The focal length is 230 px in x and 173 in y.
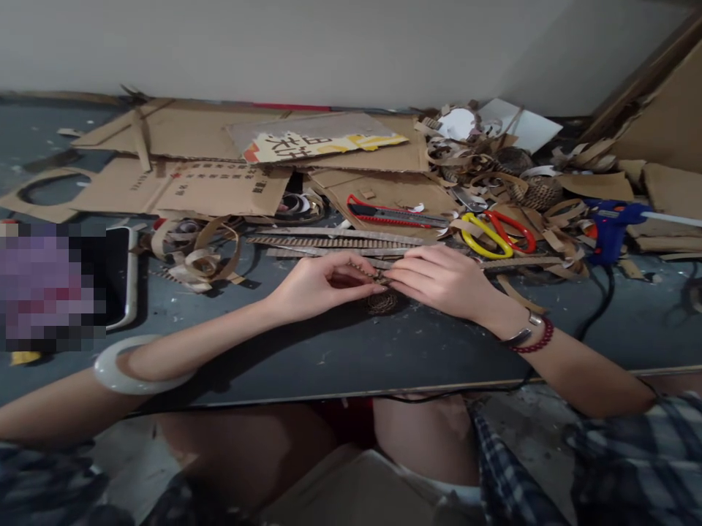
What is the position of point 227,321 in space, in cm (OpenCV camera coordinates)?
(-10.5, 6.8, 21.8)

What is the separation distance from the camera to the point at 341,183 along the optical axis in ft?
1.135

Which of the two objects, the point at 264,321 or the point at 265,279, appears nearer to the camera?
the point at 264,321

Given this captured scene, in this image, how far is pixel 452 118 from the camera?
37.8 cm

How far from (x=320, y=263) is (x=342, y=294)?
45 mm

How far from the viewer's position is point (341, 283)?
0.860ft

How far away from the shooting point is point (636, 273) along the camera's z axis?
28.0 centimetres

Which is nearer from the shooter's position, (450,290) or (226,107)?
(450,290)

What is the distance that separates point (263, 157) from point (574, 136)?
668 millimetres

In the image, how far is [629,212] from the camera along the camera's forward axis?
238mm

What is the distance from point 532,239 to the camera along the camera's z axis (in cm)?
29.8

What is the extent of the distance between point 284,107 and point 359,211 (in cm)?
38.2

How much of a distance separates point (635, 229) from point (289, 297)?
498 mm

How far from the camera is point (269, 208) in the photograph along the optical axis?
1.035 ft

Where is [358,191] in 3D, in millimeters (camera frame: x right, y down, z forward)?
(12, -137, 339)

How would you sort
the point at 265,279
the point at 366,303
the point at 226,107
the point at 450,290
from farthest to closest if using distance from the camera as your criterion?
the point at 226,107
the point at 265,279
the point at 366,303
the point at 450,290

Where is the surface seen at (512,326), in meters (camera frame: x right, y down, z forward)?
(0.155, 0.082, 0.205)

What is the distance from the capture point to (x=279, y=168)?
0.360 meters

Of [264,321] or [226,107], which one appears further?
[226,107]

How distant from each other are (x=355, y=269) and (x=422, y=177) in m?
0.246

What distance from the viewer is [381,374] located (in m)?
0.236

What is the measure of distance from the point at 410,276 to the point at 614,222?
0.299m

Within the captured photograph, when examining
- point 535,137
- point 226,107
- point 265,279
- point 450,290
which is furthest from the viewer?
point 226,107
